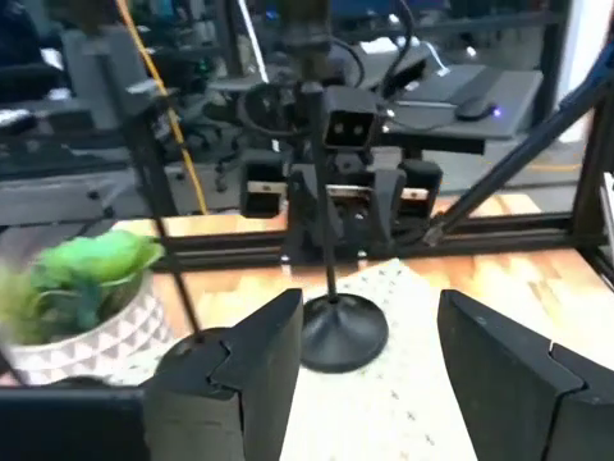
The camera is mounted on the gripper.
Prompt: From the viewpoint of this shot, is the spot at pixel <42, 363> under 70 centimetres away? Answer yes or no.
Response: yes

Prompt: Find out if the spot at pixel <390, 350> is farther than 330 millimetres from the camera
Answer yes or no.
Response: no

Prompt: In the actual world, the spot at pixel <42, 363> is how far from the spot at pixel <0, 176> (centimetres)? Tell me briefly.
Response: Going straight from the spot at pixel <42, 363> to the spot at pixel <0, 176> covers 382.3 centimetres.

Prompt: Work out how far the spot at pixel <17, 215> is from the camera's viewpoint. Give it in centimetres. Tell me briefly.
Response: From the viewpoint of this photo, the spot at pixel <17, 215> is 300.7 centimetres away.

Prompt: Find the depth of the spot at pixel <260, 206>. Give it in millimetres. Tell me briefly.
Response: Relative to the camera, the spot at pixel <260, 206> sits at a depth of 385 millimetres.

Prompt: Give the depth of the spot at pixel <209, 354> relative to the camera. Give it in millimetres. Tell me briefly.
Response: The spot at pixel <209, 354> appears at a camera distance of 69 millimetres.

